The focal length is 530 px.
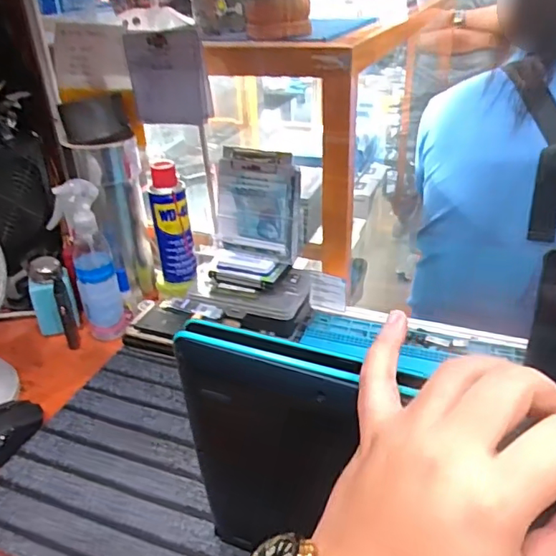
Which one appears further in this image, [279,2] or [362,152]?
[362,152]

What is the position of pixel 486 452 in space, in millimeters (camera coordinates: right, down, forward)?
(87, 72, 220)

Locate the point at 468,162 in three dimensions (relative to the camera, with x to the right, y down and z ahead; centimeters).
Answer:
(30.8, -18.6, 85.3)

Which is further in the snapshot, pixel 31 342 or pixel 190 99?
pixel 31 342

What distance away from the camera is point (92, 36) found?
27.77 inches

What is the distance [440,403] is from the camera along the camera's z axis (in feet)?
0.80

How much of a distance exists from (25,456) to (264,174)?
427 mm

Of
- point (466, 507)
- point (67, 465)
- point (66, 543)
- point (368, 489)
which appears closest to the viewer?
point (466, 507)

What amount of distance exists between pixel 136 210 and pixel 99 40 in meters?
0.23

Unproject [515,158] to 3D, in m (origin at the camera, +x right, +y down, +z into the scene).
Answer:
(0.360, -0.181, 0.803)

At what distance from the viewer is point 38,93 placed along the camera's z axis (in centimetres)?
75.6

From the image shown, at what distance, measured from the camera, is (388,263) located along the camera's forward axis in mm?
1578

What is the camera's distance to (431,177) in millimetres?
931

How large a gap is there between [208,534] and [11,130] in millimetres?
583

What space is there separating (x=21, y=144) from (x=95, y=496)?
1.626 feet

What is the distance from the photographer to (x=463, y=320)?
94.0 cm

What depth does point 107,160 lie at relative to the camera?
710mm

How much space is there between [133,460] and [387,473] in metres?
0.40

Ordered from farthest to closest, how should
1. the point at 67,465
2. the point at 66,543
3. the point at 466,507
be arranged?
1. the point at 67,465
2. the point at 66,543
3. the point at 466,507

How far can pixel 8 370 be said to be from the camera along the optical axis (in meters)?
0.68

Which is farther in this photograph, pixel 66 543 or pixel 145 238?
pixel 145 238

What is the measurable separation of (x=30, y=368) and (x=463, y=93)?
2.572ft

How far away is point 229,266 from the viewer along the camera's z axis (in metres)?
0.73
